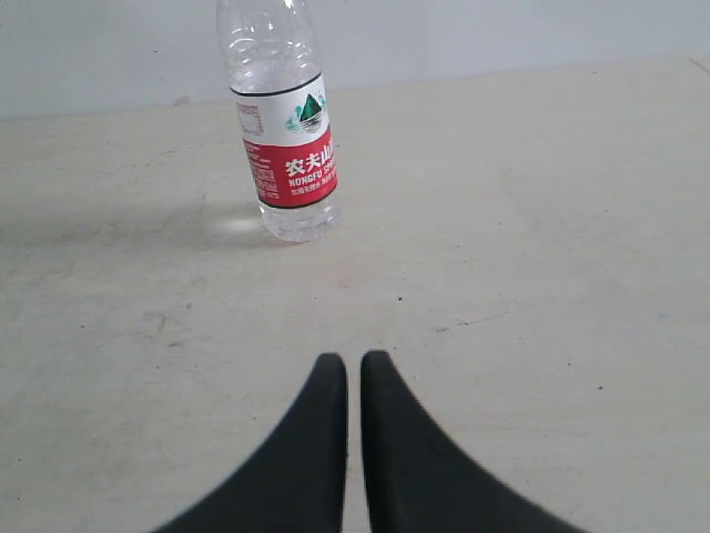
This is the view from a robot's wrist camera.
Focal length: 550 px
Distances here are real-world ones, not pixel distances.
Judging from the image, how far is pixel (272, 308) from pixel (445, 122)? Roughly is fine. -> roughly 30 cm
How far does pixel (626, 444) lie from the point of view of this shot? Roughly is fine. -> roughly 28 cm
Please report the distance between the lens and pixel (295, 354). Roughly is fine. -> roughly 35 cm
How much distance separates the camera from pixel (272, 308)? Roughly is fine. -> roughly 38 cm
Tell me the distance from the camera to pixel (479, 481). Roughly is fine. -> roughly 7 cm
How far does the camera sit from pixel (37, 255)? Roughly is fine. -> roughly 46 cm
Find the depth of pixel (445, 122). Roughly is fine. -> roughly 57 cm
